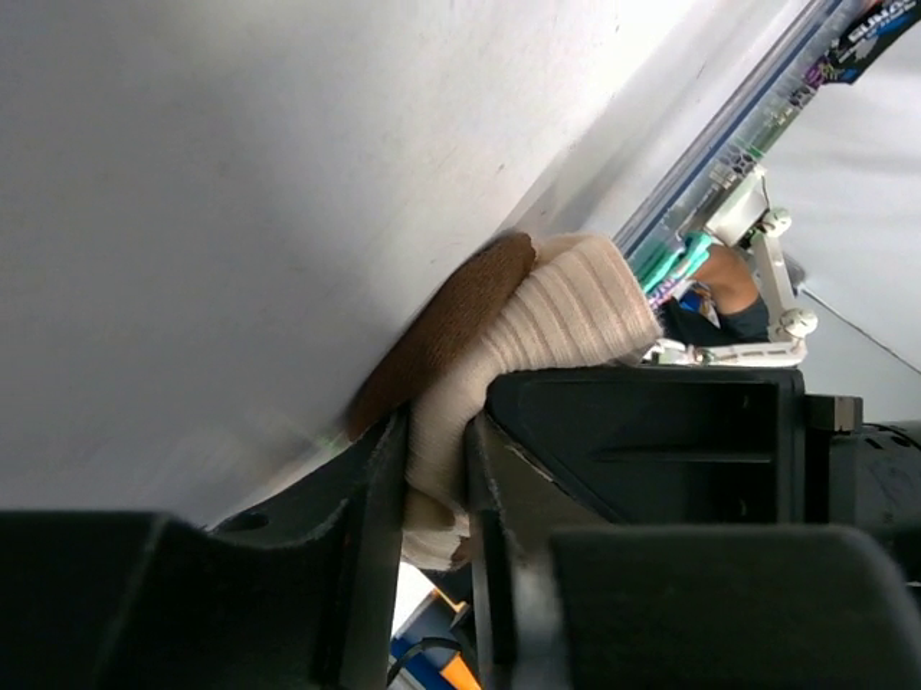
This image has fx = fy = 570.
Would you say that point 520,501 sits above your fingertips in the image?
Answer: No.
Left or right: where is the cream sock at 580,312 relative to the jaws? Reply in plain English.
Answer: Right.
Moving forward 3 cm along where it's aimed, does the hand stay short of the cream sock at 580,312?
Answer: No
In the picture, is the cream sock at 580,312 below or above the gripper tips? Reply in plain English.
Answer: The cream sock at 580,312 appears above the gripper tips in the picture.
